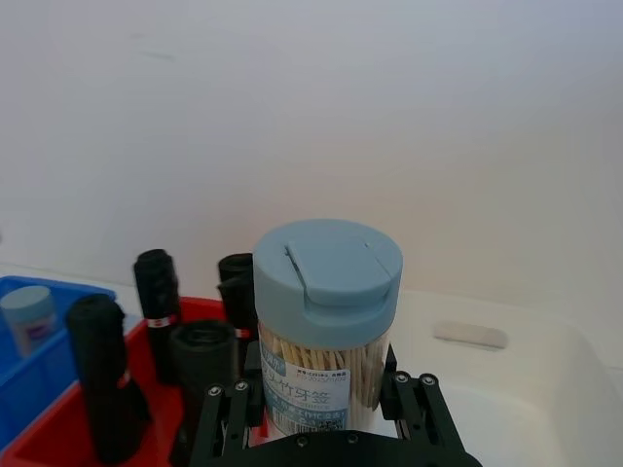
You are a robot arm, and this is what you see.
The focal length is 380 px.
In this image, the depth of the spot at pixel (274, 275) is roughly 4.1 inches.
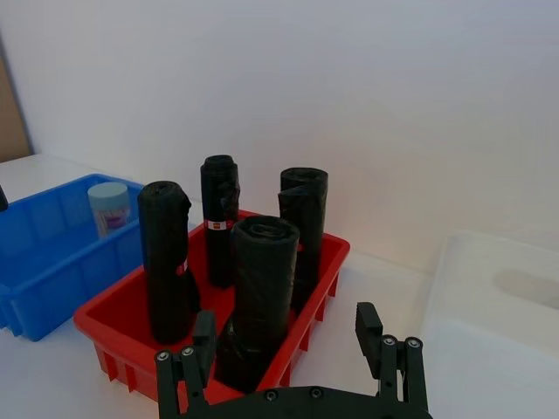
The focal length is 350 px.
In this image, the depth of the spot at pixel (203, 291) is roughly 16.2 inches.
